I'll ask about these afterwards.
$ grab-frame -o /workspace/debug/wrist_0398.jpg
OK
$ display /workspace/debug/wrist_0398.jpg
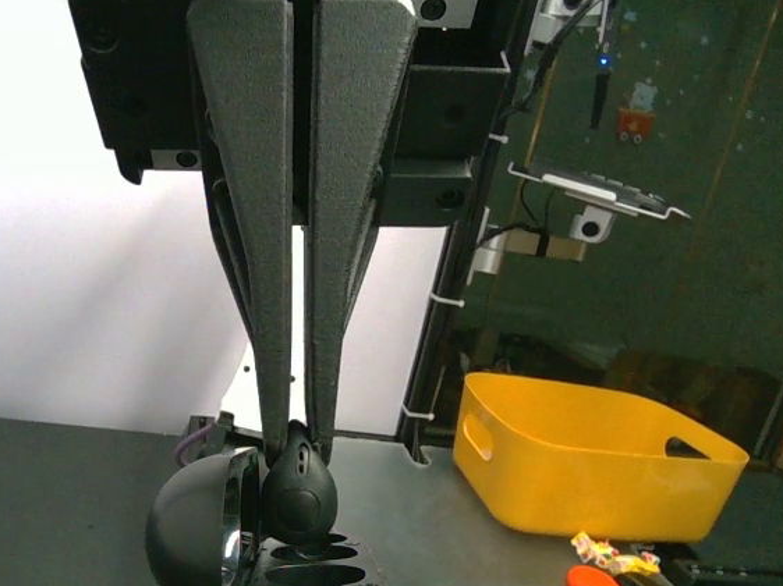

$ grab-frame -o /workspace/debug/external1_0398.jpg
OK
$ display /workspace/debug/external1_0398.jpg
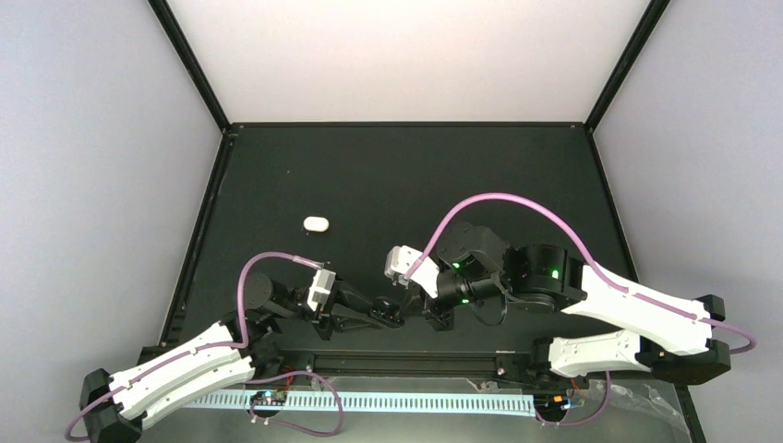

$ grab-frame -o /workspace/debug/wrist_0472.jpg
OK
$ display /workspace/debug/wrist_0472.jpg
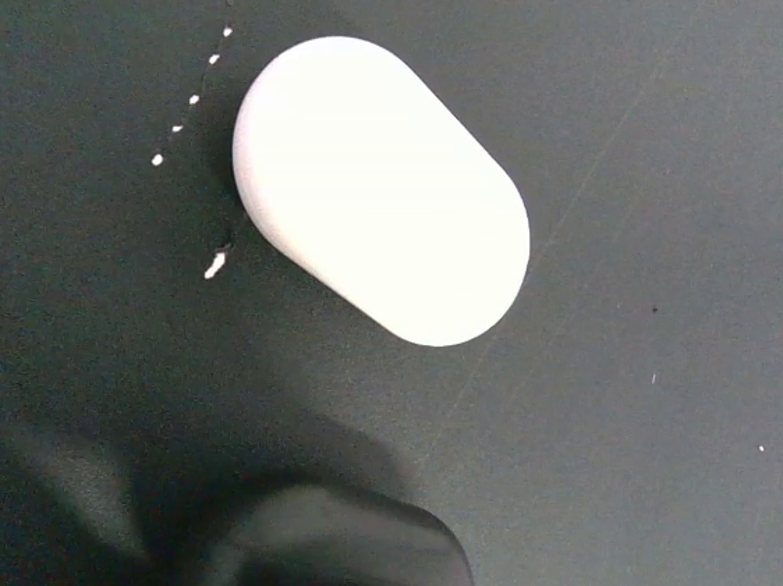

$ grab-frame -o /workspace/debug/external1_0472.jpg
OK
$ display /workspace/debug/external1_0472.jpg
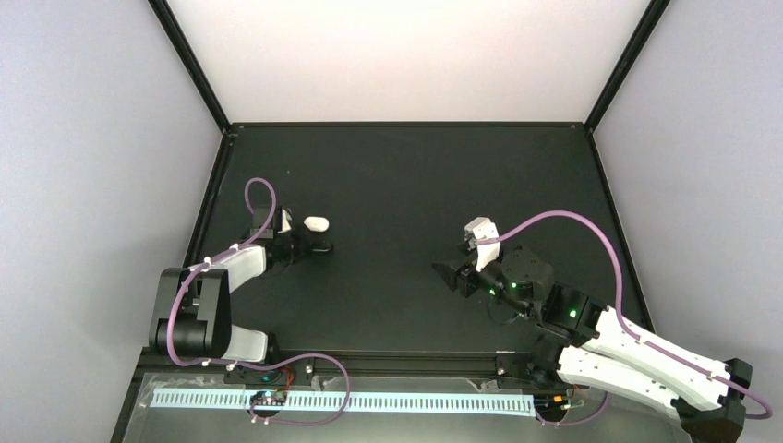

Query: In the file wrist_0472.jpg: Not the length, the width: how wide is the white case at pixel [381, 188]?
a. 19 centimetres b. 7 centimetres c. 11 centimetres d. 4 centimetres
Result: d.
